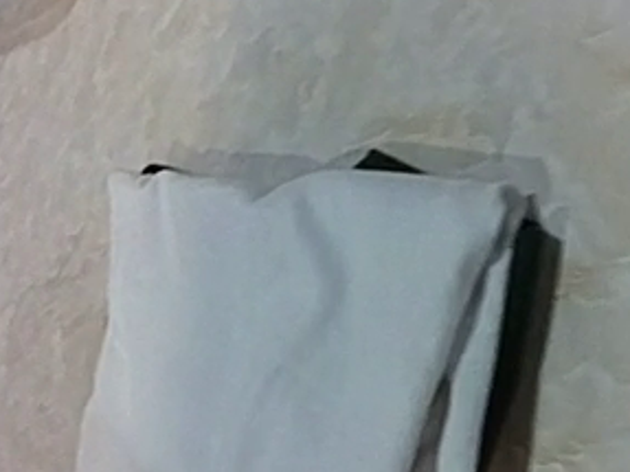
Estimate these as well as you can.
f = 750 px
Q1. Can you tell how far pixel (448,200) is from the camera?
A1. 0.243 m

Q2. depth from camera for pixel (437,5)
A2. 0.293 m

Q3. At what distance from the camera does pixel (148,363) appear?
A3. 0.360 m

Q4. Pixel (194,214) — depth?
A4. 0.341 m

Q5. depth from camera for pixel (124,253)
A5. 0.385 m

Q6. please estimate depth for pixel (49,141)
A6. 0.555 m

